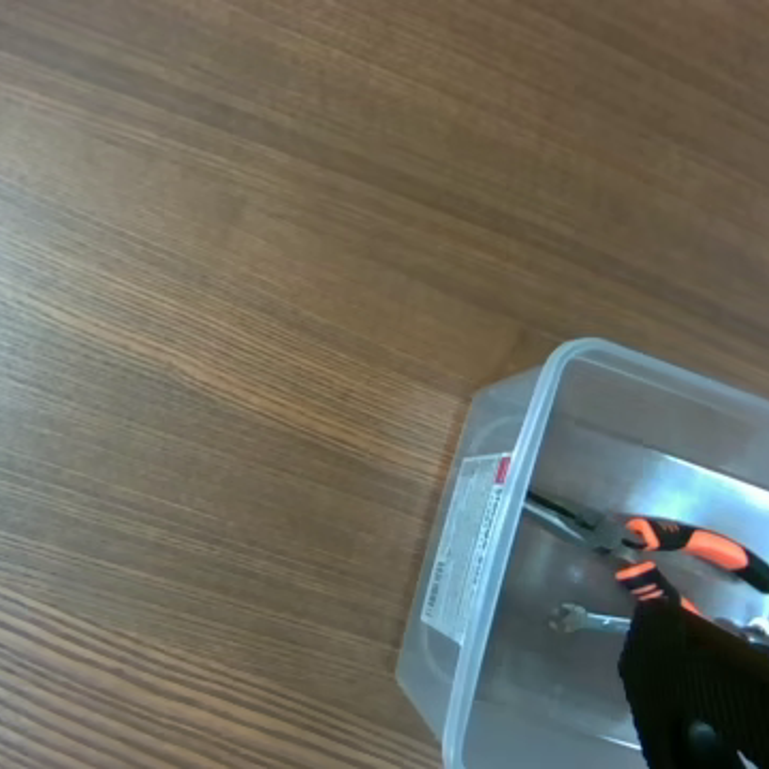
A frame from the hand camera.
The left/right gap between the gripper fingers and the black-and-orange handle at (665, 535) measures 20 cm to the right.
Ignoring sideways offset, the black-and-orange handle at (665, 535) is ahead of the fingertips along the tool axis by 23 cm.
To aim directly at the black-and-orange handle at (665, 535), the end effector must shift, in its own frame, down.
